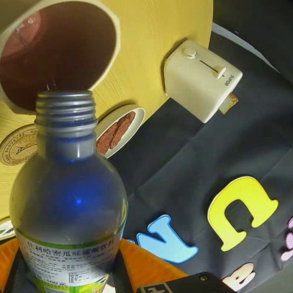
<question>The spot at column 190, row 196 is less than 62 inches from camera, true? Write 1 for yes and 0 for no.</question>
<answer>1</answer>
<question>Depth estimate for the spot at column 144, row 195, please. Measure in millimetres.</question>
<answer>Close to 764 millimetres.</answer>
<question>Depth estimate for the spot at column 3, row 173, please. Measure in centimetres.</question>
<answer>The spot at column 3, row 173 sits about 30.1 centimetres away.</answer>
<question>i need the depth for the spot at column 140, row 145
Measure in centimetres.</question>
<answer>I'd estimate 78.8 centimetres.</answer>
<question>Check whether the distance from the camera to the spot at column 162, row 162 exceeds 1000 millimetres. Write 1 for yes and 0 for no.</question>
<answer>0</answer>
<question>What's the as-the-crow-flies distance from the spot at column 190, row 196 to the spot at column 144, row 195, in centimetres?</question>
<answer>roughly 18.4 centimetres</answer>
